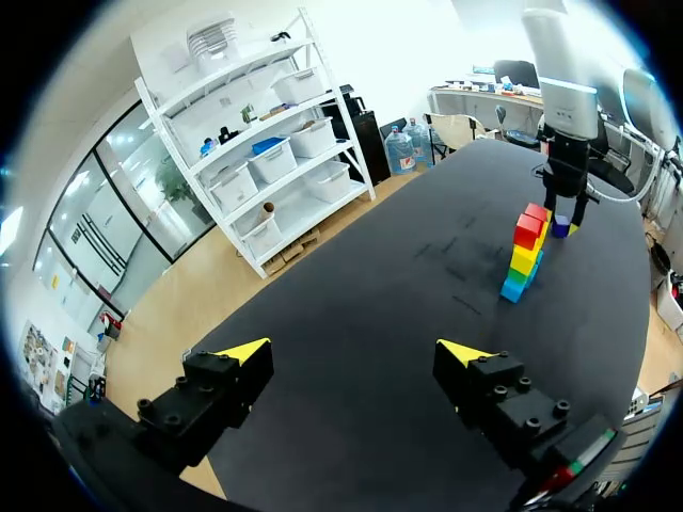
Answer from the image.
closest to lens, the surface at (475, 328) or the surface at (161, 283): the surface at (475, 328)
closest to lens, the surface at (220, 292) or the surface at (510, 302): the surface at (510, 302)
closest to lens, the surface at (304, 376) or the surface at (228, 163): the surface at (304, 376)
